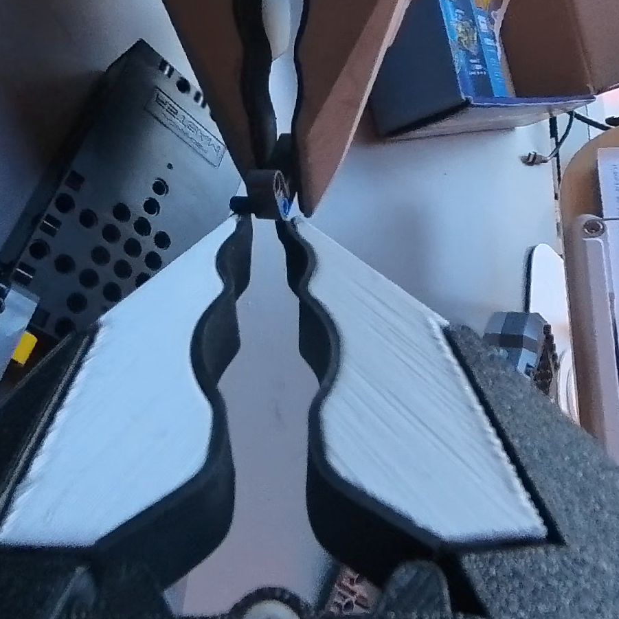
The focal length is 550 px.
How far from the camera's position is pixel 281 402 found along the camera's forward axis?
24.2 centimetres

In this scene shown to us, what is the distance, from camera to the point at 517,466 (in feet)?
0.249

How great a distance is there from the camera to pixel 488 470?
0.075 metres

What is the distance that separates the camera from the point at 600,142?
0.368 metres

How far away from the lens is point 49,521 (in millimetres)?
65

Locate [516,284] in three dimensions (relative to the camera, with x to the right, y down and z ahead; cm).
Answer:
(15.6, -2.0, 43.3)

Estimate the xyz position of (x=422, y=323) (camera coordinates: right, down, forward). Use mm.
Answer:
(20, 2, 100)

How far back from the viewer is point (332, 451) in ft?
0.249

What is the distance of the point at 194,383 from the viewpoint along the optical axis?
0.084m

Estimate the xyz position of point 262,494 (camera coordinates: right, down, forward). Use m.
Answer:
(-0.020, 0.074, 0.227)

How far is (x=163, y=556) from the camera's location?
0.225 ft

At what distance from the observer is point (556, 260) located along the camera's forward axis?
0.487 m
